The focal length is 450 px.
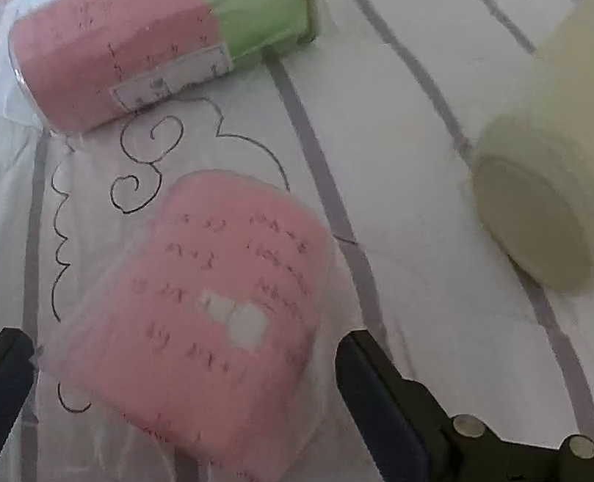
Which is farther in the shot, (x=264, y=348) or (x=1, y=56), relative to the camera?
(x=1, y=56)

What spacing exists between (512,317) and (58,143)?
215 mm

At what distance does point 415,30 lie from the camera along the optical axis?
205mm

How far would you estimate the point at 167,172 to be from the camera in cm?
18.2

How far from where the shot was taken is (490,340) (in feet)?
0.45

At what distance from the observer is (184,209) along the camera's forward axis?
4.23 inches

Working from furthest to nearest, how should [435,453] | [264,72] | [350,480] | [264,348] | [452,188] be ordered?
[264,72]
[452,188]
[350,480]
[264,348]
[435,453]

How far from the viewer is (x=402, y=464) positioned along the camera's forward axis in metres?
0.08

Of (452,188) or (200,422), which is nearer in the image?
(200,422)

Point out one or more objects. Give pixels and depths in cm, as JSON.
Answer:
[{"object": "pink handwritten paper liner", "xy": [216, 324], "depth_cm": 9.3}]

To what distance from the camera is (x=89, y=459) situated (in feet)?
0.42

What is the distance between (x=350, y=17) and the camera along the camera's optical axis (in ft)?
0.70

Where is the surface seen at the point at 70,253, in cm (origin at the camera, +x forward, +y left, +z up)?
(16.8, 9.1, -0.6)

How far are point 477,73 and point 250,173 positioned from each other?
11.5cm

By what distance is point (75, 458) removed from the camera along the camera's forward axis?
12.8 centimetres

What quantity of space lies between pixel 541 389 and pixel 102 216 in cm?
17.9

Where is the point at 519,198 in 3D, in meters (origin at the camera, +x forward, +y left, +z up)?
(0.122, -0.067, 0.011)
